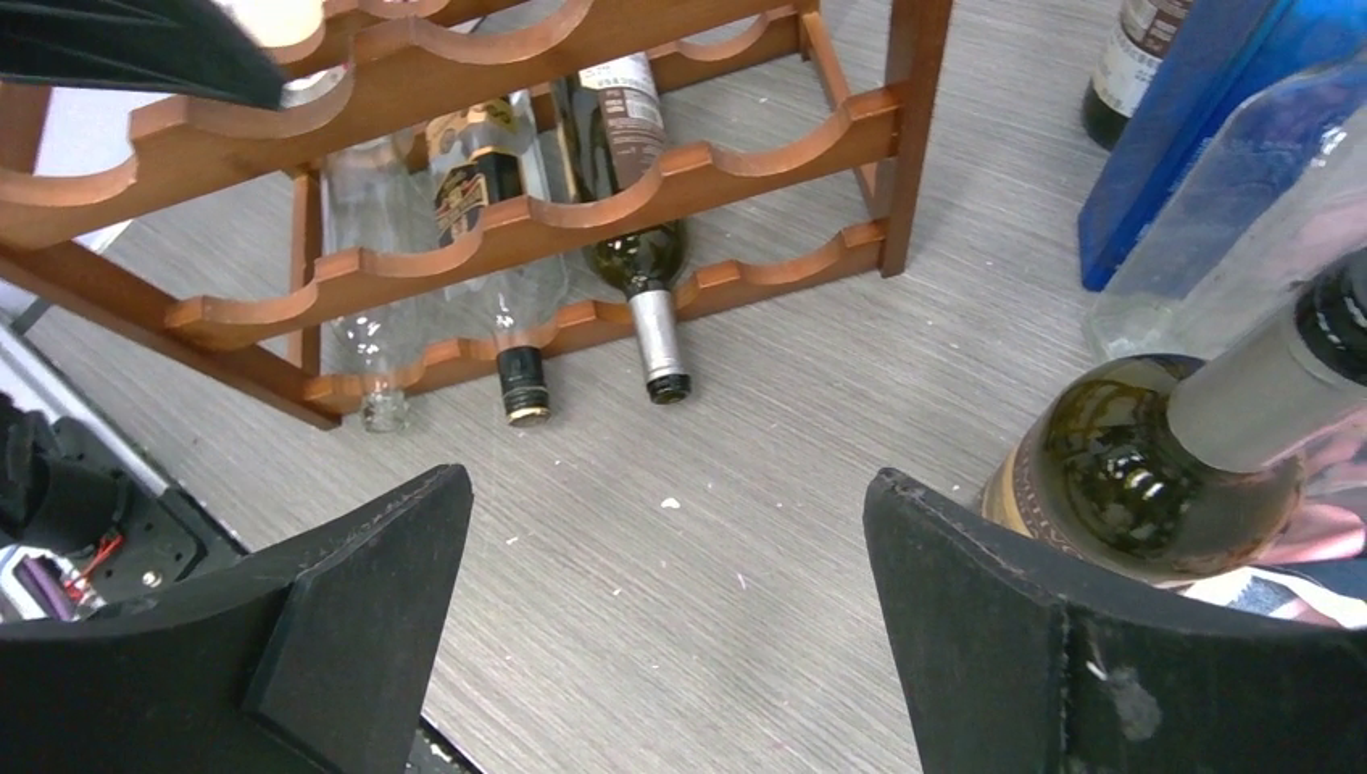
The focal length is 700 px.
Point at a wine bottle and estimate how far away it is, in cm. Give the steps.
Pixel: (1151, 476)
Opposite edges: (1163, 356), (1253, 559)
Span in the image = sqrt((1253 - 1163)^2 + (559 - 356)^2) = 222 px
True span: about 6.5 cm
Distance = focal length * true span / span in the image = 700 * 6.5 / 222 = 20.5 cm
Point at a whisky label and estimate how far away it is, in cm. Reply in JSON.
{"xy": [1013, 508], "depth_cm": 26.4}
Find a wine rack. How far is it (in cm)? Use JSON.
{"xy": [424, 71], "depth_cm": 26.6}
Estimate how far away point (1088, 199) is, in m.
0.427
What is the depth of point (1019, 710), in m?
0.083
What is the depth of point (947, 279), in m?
0.455
